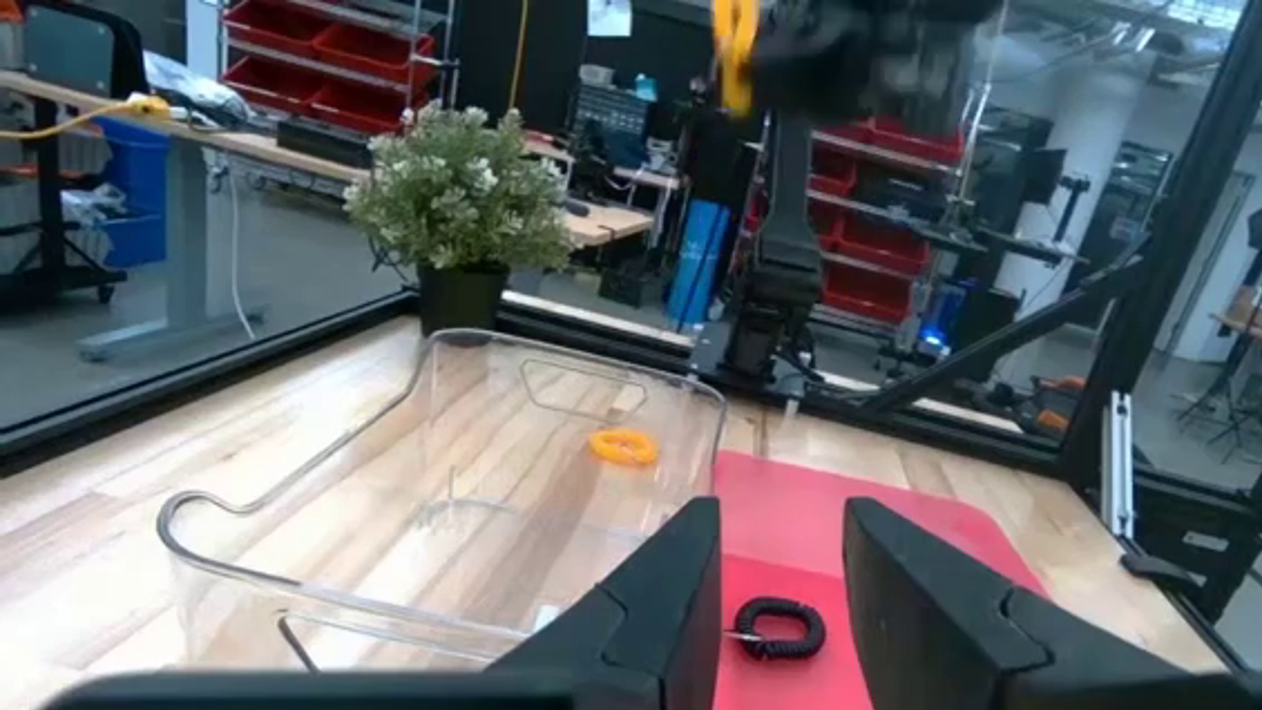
Q1. Looking at the black spring keychain at [767, 606], how wide is it? Roughly is fine.
A1. 5 cm

Q2. What is the distance between the camera and the black spring keychain at [767, 606]? Roughly is fine.
A2. 42 cm

Q3. In terms of depth, which comes first from the camera: the orange keychain at [628, 447] or the red tray at [295, 32]?
A3. the orange keychain

